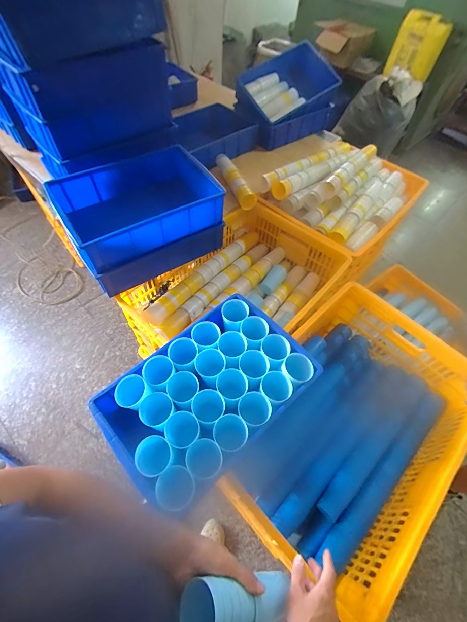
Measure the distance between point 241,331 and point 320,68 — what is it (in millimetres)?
1193

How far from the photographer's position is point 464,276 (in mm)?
1896

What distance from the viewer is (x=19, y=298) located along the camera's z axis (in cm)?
155.0

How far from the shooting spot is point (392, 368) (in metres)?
0.897

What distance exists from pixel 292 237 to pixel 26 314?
1.431 m

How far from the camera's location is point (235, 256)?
1052mm

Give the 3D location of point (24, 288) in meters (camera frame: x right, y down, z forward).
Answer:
(-1.158, -0.122, 1.572)

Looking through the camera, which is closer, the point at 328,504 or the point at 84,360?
the point at 328,504

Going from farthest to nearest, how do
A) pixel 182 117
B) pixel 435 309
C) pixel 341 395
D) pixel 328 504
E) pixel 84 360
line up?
pixel 84 360
pixel 435 309
pixel 182 117
pixel 341 395
pixel 328 504

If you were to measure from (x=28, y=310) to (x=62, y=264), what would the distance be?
317mm

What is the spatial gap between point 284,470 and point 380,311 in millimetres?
534

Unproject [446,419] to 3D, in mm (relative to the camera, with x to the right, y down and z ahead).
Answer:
(577, 294, 766)

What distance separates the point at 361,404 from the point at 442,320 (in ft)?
2.454

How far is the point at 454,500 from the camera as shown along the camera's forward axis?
1.188 metres

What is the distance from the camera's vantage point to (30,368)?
1.355 metres

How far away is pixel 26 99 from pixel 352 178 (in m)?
0.986

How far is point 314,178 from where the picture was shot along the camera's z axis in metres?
1.031

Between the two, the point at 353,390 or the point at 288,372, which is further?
the point at 353,390

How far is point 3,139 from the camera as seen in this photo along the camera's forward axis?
1060 mm

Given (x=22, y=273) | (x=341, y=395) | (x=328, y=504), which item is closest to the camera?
(x=328, y=504)

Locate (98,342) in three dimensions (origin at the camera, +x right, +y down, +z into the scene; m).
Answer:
(-0.700, 0.162, 1.468)

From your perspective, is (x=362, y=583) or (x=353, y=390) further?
(x=353, y=390)

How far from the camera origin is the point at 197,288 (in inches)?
36.91
